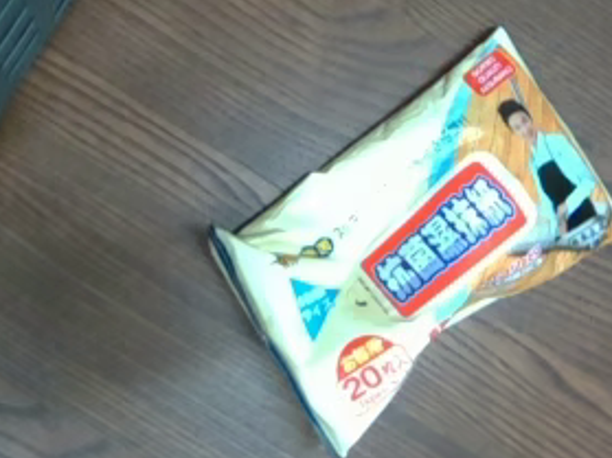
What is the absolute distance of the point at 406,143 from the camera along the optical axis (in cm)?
38.5

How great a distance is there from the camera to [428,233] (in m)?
0.372

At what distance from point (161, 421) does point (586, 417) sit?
9.50 inches

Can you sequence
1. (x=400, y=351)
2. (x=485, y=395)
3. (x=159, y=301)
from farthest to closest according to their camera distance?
(x=485, y=395)
(x=159, y=301)
(x=400, y=351)

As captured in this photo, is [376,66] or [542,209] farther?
[376,66]

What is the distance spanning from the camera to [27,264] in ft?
1.221

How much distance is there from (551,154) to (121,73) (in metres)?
0.237

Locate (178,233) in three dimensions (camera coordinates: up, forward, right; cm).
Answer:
(-0.2, 38.6, -6.9)

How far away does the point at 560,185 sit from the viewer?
15.21 inches

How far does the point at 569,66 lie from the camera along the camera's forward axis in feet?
1.395

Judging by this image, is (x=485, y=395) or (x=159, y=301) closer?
(x=159, y=301)

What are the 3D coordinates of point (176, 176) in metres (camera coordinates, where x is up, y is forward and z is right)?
(0.029, 0.386, -0.071)

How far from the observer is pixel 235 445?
0.391 meters

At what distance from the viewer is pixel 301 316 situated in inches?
14.20

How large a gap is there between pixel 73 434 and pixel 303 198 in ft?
0.570

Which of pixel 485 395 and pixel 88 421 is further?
pixel 485 395

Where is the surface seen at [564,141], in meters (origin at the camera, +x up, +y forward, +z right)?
(0.049, 0.394, 0.141)

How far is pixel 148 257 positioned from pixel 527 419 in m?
0.232

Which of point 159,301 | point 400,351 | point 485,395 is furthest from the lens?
point 485,395

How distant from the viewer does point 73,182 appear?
0.376 metres

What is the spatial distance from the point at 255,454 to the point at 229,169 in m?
0.154

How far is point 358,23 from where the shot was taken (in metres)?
0.403

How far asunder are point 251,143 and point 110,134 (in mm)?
77
